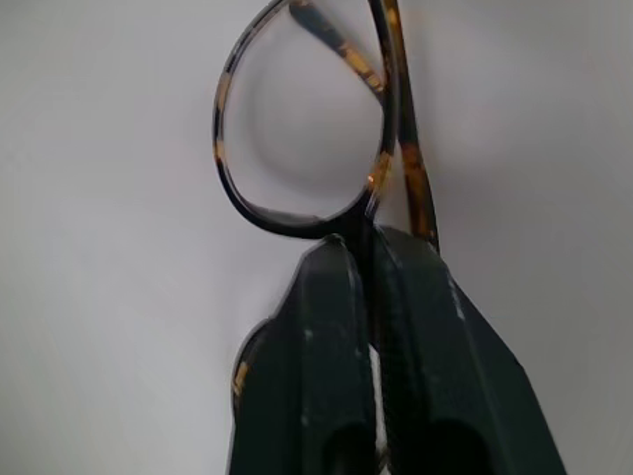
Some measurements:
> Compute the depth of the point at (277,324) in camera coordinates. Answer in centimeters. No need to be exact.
I'd say 7 cm.
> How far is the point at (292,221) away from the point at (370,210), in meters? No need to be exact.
It comes to 0.03 m.
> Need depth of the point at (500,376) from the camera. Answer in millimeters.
Approximately 65 mm.
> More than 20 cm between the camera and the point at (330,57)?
No.
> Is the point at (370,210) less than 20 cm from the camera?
Yes.
